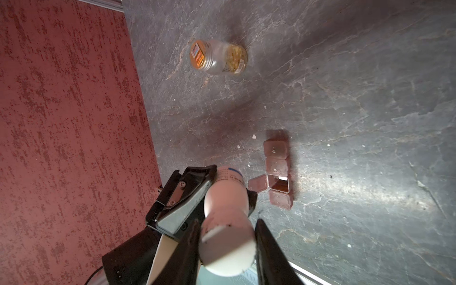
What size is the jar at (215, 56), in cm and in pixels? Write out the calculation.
Physical size ≈ 10.5 cm
Endpoints: (189, 51), (247, 64)
Size in pixels = sqrt((247 - 189)^2 + (64 - 51)^2) = 59 px
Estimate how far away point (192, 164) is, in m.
0.500
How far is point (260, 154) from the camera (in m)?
0.316
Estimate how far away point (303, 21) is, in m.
0.219
